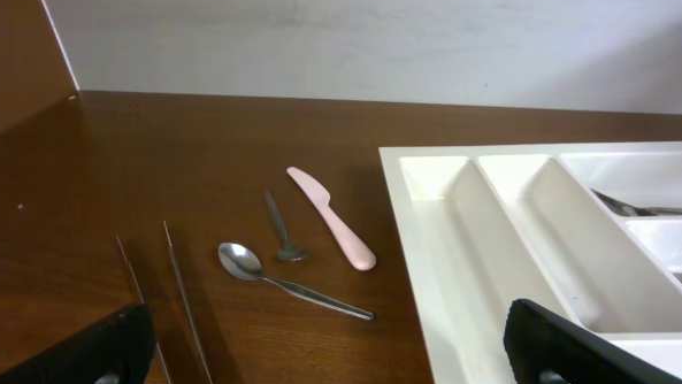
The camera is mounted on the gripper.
Q: Estimate the distance between the camera and the tray seen at (468,268). (Unit: inches) Use a full sentence.
A: Relative to the camera, the tray seen at (468,268) sits at a depth of 12.9 inches.
Q: How far away from the viewer does pixel (397,306) sit? (Unit: inches) Use a full sentence.
A: Pixel (397,306) sits 11.5 inches from the camera.
Q: Which is nearer to the camera, would you say: pixel (121,181) or pixel (17,248)? Use a full sentence.
A: Out of pixel (121,181) and pixel (17,248), closest to the camera is pixel (17,248).
